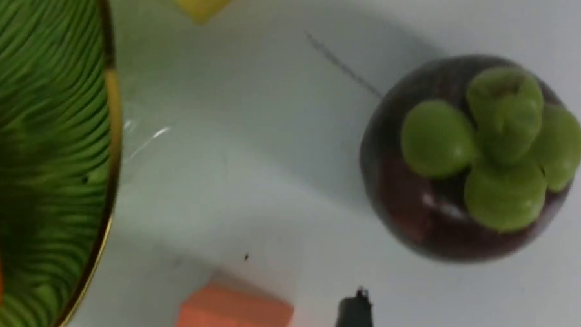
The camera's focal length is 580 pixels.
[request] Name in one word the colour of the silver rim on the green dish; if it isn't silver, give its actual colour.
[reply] Gold
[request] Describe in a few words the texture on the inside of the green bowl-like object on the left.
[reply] Wavy, curved ridges
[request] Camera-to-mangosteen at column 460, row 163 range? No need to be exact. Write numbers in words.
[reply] sixteen centimetres
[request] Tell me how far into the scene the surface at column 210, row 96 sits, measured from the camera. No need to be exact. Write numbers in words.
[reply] twenty-three centimetres
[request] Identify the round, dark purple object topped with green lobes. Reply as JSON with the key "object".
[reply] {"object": "mangosteen"}
